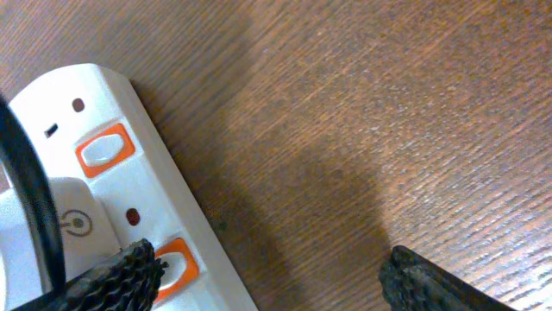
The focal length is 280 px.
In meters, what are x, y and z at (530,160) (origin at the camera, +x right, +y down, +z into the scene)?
(0.085, 0.002, 0.091)

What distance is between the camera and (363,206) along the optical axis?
0.348ft

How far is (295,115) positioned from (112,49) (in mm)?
110

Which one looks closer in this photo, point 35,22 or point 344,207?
point 344,207

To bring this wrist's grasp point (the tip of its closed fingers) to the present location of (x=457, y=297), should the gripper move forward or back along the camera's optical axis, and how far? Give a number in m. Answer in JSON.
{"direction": "back", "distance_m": 0.036}

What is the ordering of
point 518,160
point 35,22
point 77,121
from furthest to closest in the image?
point 35,22 > point 77,121 > point 518,160

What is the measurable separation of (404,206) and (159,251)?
91 mm

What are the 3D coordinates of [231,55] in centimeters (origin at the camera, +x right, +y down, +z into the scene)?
(-1.9, -4.5, 12.8)

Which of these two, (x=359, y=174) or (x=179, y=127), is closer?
(x=359, y=174)

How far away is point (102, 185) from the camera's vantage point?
0.359 ft

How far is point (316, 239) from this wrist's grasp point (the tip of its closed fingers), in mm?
23

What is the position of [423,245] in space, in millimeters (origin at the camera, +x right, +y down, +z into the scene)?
(53, 32, 99)

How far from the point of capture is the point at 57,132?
12.0 centimetres

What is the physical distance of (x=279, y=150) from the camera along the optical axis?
0.118 metres

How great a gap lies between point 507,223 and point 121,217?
136 mm

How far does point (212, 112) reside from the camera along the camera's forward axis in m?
0.128

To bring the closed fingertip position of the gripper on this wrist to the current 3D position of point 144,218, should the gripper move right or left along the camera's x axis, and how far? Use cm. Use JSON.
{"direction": "left", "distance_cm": 4.9}

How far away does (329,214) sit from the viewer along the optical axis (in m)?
0.110

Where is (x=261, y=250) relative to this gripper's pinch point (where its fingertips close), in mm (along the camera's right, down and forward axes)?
(-5, 5, 22)

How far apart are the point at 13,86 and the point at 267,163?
0.176 m

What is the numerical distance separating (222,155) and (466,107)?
0.097 m

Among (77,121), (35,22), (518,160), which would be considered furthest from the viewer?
(35,22)

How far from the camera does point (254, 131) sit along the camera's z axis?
0.122 m

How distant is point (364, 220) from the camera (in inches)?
4.15

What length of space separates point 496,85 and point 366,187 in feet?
0.185

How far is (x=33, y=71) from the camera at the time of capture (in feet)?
0.555

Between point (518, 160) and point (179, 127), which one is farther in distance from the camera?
point (179, 127)
